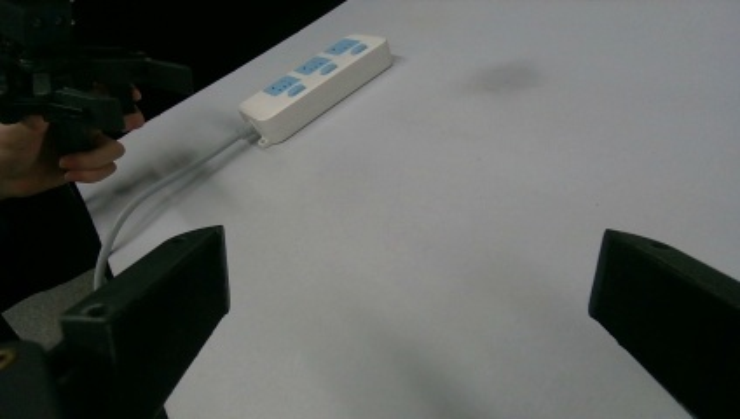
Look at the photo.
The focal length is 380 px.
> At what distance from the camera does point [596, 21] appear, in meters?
Close to 0.323 m.
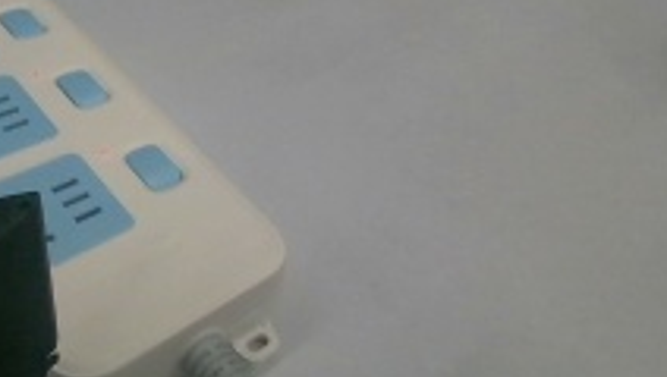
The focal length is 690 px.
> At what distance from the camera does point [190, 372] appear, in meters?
Close to 0.178 m.
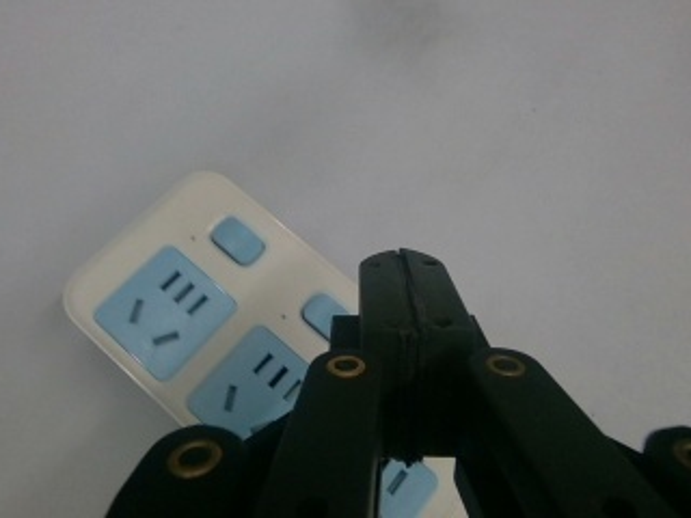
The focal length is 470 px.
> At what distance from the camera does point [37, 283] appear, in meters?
Close to 0.183 m.
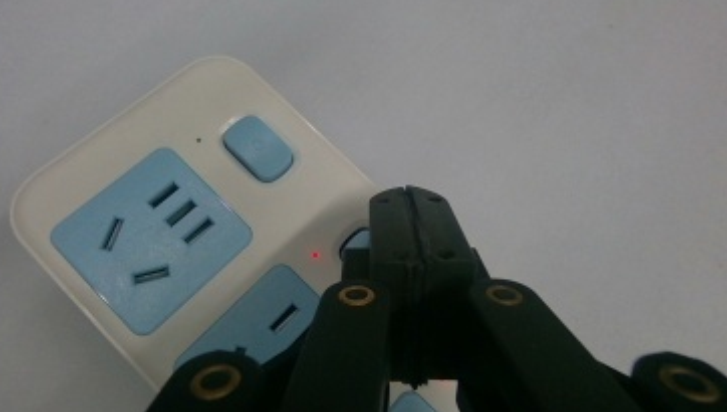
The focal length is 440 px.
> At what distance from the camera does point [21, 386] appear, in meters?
Close to 0.117 m.
